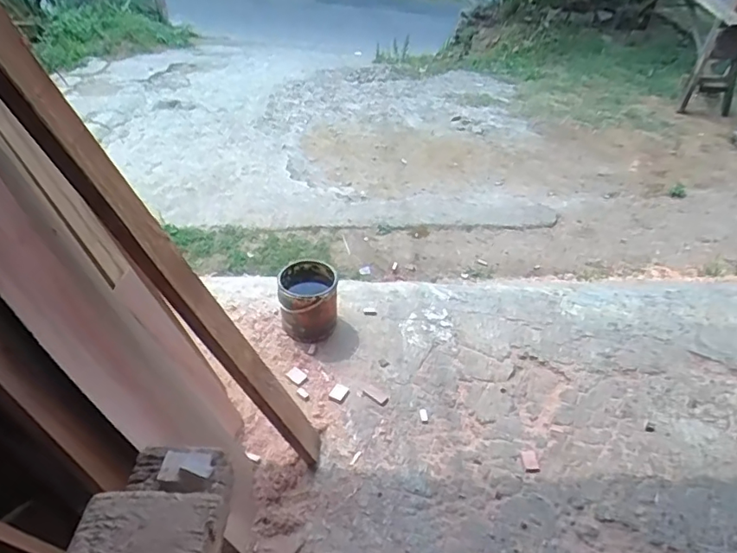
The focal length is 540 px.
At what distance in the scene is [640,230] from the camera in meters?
2.373

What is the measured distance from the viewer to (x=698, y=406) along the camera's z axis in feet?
5.007

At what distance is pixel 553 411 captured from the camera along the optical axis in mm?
1525

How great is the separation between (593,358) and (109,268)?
53.34 inches

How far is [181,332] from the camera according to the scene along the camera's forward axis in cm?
121.5

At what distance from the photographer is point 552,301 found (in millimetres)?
1837

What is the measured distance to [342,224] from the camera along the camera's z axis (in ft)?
7.494

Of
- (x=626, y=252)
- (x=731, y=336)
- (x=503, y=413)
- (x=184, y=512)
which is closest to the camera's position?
(x=184, y=512)

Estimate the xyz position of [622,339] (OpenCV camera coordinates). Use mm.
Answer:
(798, 197, 1708)

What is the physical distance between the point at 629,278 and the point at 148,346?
1763 millimetres

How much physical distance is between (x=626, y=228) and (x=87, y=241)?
7.040ft

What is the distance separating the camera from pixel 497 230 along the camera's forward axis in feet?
7.552

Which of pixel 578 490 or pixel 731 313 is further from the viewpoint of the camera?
pixel 731 313

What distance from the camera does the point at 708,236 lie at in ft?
7.647

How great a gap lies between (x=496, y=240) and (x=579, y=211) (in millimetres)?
463

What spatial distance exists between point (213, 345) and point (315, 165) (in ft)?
5.925

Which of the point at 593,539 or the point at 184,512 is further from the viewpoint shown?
the point at 593,539

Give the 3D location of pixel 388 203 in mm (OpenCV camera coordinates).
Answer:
(93, -333, 2480)

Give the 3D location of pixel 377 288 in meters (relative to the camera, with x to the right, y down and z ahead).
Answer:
(0.031, 0.040, 1.865)

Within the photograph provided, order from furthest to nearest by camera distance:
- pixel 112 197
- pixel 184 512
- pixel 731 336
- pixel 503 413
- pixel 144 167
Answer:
pixel 144 167 → pixel 731 336 → pixel 503 413 → pixel 112 197 → pixel 184 512

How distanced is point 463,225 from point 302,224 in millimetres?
676

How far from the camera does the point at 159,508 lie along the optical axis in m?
0.559

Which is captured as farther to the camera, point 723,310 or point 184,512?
point 723,310
